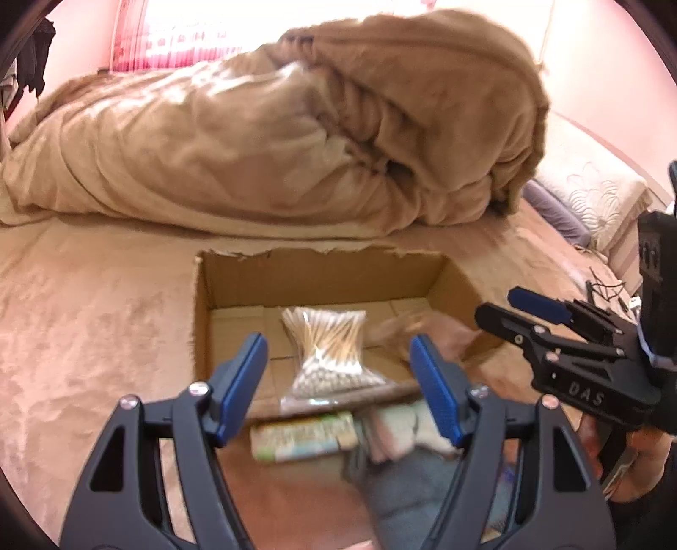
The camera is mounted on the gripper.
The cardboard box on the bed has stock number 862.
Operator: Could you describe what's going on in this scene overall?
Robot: Black gripper jaws with blue pads reach towards a cardboard box on a bed, with a clear bag of cotton swabs inside the box. A big beige cover is bunched up behind it, and a patterned curtain hangs at the back. On the right, a hand holds another black gripper with blue padding.
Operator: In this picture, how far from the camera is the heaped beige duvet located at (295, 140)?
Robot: 27.0 centimetres
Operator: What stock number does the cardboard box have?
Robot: Stock number 862.
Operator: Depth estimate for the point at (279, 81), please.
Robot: 24.4 centimetres
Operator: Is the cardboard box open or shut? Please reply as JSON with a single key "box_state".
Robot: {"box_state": "open"}
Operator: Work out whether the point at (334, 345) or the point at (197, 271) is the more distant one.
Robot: the point at (334, 345)
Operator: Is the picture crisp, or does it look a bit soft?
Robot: It looks rather soft and slightly blurry, with bright light washing out the area near the window.
